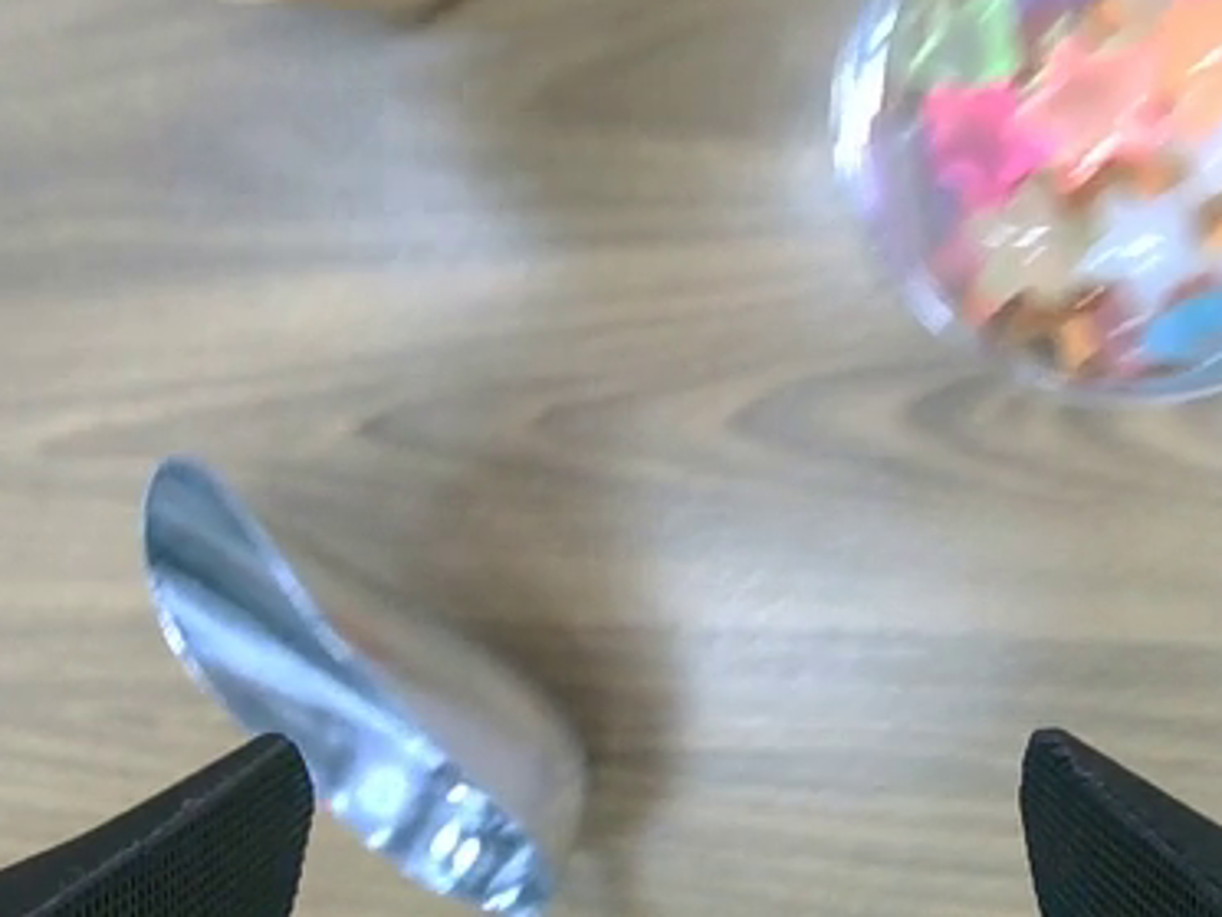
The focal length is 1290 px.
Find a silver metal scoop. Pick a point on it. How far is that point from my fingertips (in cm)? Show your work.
Where the fingertips would meet: at (655, 766), depth ≈ 14.9 cm
Silver metal scoop: at (431, 751), depth ≈ 24.5 cm
Forward = object depth − fingertip depth = 24.5 − 14.9 = 9.6 cm
Right of the fingertips ≈ -4.6 cm
Down from the fingertips ≈ 1.0 cm
Total distance = √(forward² + right² + down²) = √(9.6² + (-4.6)² + 1.0²) = 10.7 cm
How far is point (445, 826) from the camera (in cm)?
25.3
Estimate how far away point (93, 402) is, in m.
0.322
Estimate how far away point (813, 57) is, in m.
0.243
